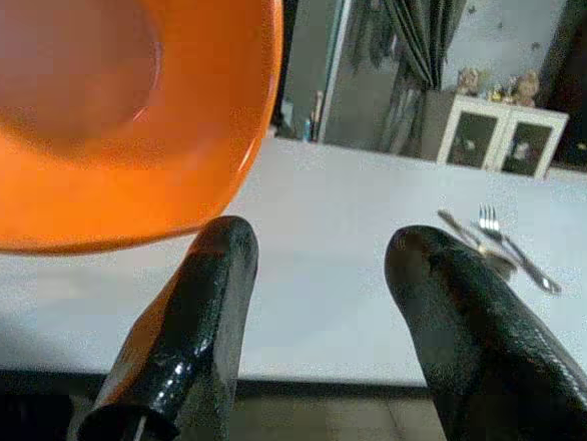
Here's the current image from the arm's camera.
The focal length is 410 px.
Of the spot at (x=55, y=294) and the spot at (x=449, y=430), the one in front from the camera's view is the spot at (x=449, y=430).
The spot at (x=515, y=296) lies at roughly 6.8 cm from the camera.
The distance of the spot at (x=127, y=96) from the spot at (x=449, y=430) is about 19.7 cm.
Between the spot at (x=206, y=278) and the spot at (x=127, y=96), the more distant from the lens is the spot at (x=127, y=96).
